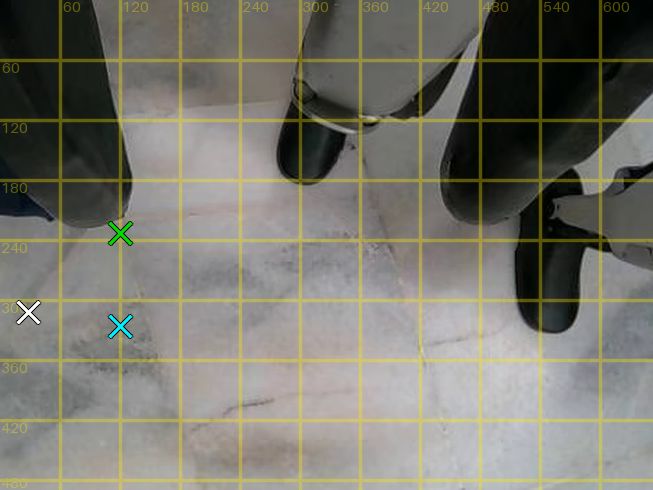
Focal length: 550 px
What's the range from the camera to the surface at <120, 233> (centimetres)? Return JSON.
{"result_cm": 59.4}
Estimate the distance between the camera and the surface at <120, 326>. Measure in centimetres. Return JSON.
{"result_cm": 58.6}
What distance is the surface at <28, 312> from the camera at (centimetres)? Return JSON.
{"result_cm": 57.4}
